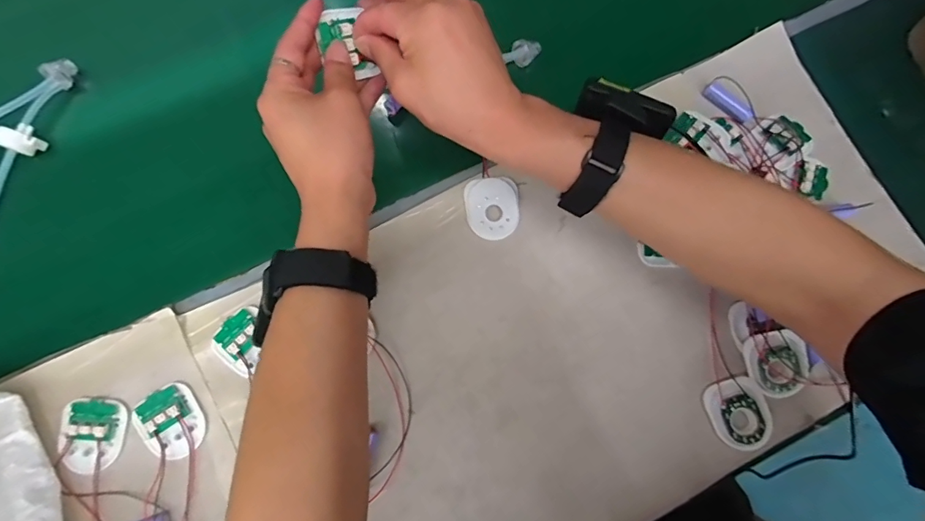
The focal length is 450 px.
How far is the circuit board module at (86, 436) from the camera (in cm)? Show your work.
Endpoints: (91, 397), (91, 475)
True size ~ 6.2 cm
Apparent size = 475 - 397 = 78 px
Depth = focal length * true size / apparent size = 450 * 6.2 / 78 = 35.8 cm
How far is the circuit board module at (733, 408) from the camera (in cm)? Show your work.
Endpoints: (723, 379), (756, 449)
True size ~ 6.5 cm
Apparent size = sqrt((756 - 723)**2 + (449 - 379)**2) = 77 px
Depth = focal length * true size / apparent size = 450 * 6.5 / 77 = 38.0 cm
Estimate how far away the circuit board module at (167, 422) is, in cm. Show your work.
Endpoints: (150, 393), (188, 455)
True size ~ 5.8 cm
Apparent size = sqrt((188 - 150)**2 + (455 - 393)**2) = 73 px
Depth = focal length * true size / apparent size = 450 * 5.8 / 73 = 35.8 cm
